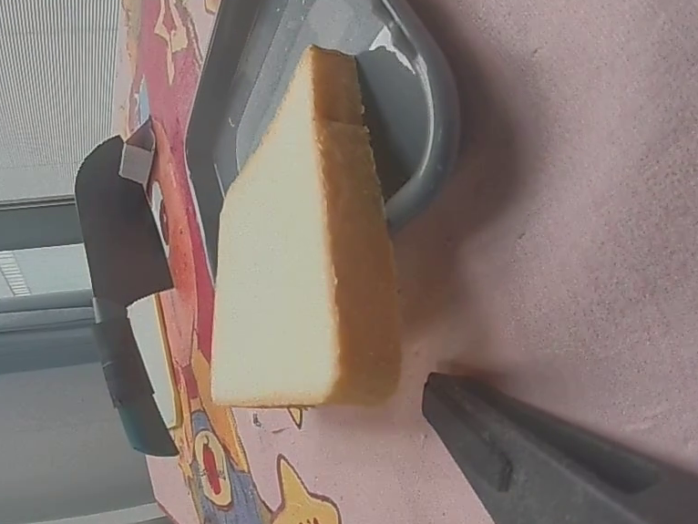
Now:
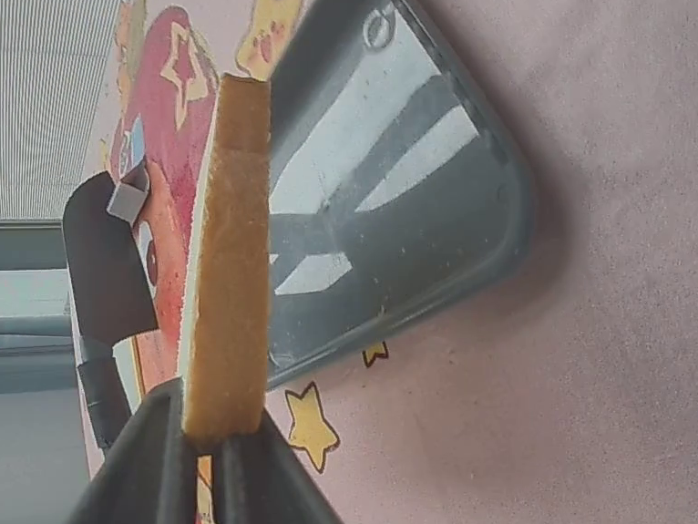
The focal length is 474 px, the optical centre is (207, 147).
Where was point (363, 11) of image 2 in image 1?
out of view
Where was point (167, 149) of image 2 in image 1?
[164, 106]
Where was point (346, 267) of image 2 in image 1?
hidden
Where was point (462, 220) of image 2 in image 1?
[390, 138]
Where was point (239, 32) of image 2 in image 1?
out of view
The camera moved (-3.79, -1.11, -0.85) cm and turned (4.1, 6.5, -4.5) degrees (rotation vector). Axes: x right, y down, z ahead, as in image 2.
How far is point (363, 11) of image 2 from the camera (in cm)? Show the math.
Same point in image 1: out of view, so can't triangulate
Depth by eye ~ 15.3 cm
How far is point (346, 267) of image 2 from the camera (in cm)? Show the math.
Same point in image 1: hidden, so can't triangulate
Depth by eye ~ 16.0 cm
